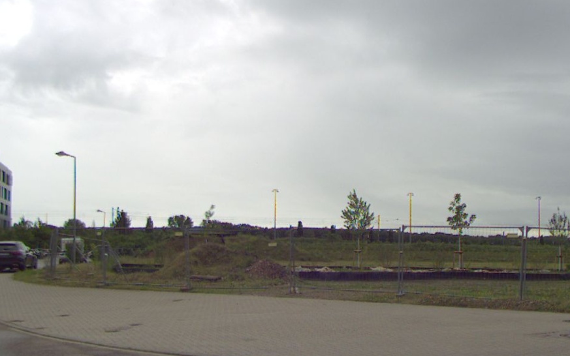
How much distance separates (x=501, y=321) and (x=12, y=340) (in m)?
8.19

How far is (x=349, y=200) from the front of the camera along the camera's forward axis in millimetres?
50909

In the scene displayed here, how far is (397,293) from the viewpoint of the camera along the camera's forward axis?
56.2 feet

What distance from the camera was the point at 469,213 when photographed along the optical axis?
47.8 metres

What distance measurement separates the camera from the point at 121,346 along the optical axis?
29.1ft

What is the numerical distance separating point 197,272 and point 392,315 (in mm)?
13710

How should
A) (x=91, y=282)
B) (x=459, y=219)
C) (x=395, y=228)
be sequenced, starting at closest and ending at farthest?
(x=395, y=228), (x=91, y=282), (x=459, y=219)

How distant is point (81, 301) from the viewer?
1624cm

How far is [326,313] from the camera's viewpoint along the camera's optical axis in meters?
12.8

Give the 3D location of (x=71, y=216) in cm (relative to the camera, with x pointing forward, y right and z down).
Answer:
(4306, -1416, 248)

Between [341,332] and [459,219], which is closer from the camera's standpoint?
[341,332]

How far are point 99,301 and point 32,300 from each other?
217cm

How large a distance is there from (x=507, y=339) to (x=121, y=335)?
598 cm

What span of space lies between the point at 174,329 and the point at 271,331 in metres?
1.61

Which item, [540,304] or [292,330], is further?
[540,304]

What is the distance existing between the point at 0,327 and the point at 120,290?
763 cm

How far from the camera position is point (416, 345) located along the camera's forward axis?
884 cm

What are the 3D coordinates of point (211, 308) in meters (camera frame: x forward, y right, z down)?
(14.00, -1.61, 2.76)

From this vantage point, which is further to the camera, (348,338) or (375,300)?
(375,300)

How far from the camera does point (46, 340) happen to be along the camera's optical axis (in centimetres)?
947

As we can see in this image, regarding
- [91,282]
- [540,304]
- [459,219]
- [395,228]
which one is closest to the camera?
[540,304]

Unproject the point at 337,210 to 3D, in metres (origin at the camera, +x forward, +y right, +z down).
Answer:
(51.49, 4.24, 2.53)

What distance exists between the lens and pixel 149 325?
1092 centimetres
